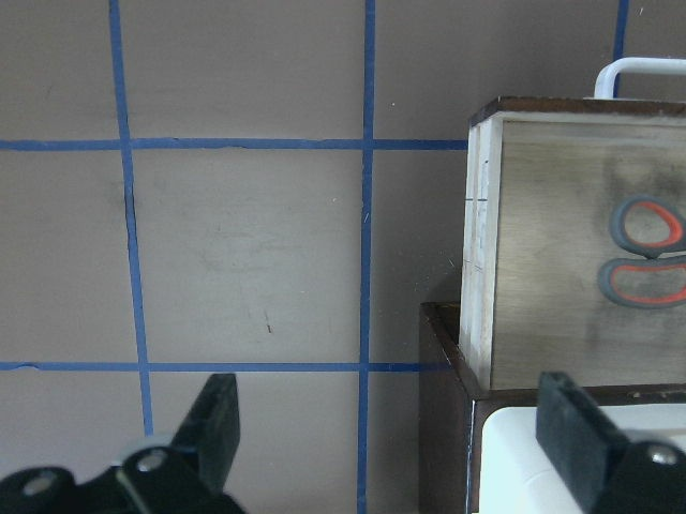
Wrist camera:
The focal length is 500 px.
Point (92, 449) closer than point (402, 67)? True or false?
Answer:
False
